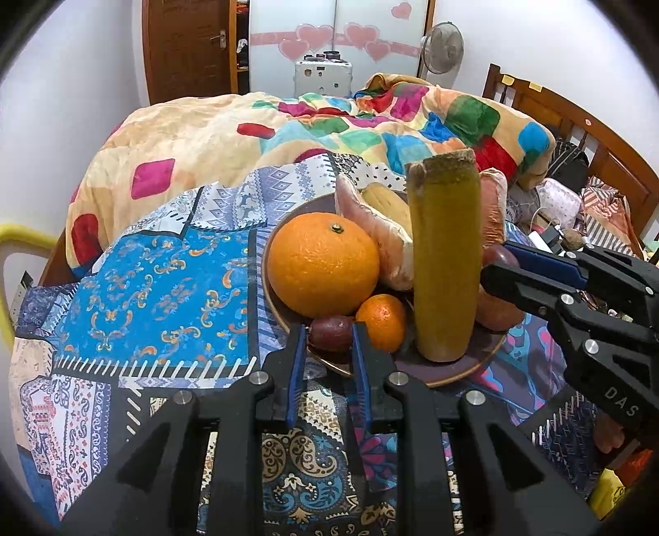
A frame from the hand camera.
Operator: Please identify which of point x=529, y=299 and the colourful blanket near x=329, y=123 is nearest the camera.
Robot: Point x=529, y=299.
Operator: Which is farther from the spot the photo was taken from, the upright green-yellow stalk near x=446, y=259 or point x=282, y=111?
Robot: Point x=282, y=111.
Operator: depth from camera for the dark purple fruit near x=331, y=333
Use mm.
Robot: 123 mm.
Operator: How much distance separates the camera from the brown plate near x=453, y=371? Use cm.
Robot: 12 cm.
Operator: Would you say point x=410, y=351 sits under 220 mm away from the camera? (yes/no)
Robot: Yes.
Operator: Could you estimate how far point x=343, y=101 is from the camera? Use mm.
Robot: 848 mm.
